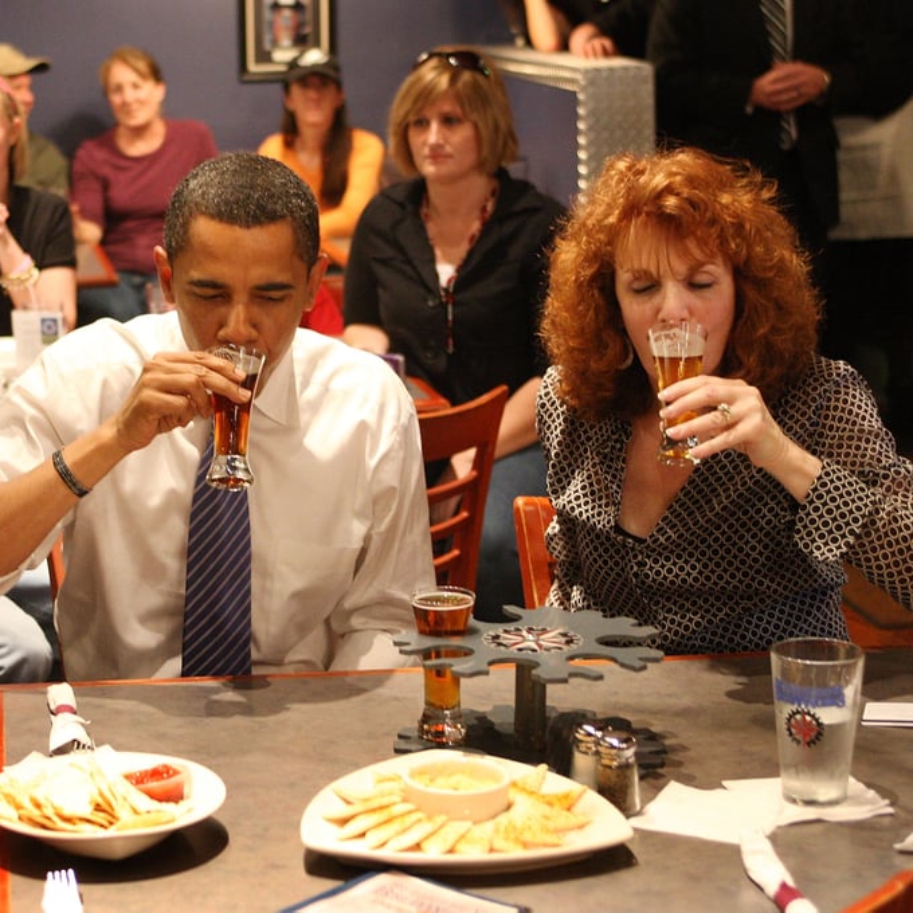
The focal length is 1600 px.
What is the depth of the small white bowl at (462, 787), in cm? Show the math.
Opposite edges: (402, 780), (509, 793)
Physical size ≈ 11.7 cm
Size in pixels = √((509 - 402)² + (793 - 780)²) = 108 px
Distance = focal length · physical size / size in pixels = 1600 · 11.7 / 108 = 173.3 cm
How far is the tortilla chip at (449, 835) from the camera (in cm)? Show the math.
Opposite edges: (427, 853), (468, 821)
Physical size ≈ 5.6 cm
Size in pixels = √((468 - 427)² + (853 - 821)²) = 52 px
Distance = focal length · physical size / size in pixels = 1600 · 5.6 / 52 = 172.3 cm
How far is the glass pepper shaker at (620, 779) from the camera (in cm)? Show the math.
Opposite edges: (620, 731), (625, 817)
Physical size ≈ 9.8 cm
Size in pixels = √((625 - 620)² + (817 - 731)²) = 86 px
Distance = focal length · physical size / size in pixels = 1600 · 9.8 / 86 = 182.3 cm
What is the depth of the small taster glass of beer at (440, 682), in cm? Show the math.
Opposite edges: (443, 586), (443, 746)
Physical size ≈ 20.2 cm
Size in pixels = 746 - 586 = 160 px
Distance = focal length · physical size / size in pixels = 1600 · 20.2 / 160 = 202.0 cm
